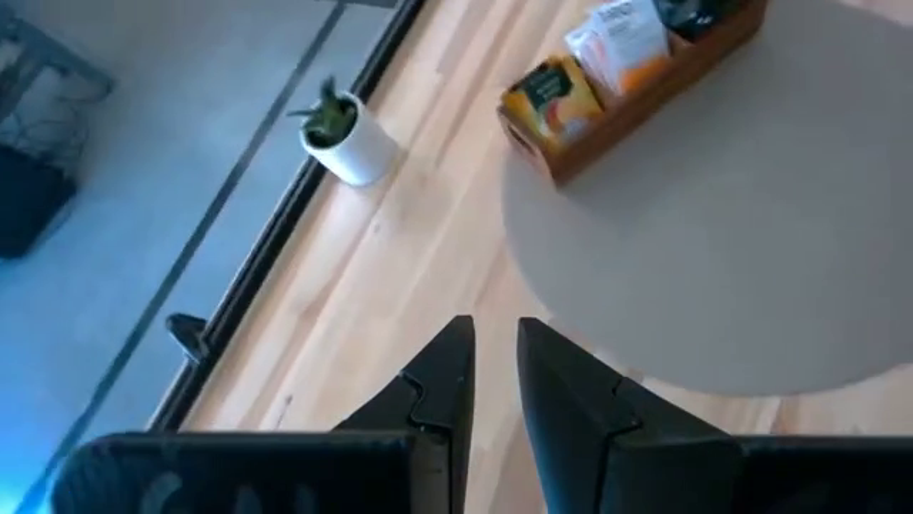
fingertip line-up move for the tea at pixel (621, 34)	right by 12.7 centimetres and up by 10.4 centimetres
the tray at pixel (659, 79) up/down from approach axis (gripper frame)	up by 6.9 centimetres
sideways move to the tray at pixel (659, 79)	right by 16.7 centimetres
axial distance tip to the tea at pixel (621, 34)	34.0 centimetres
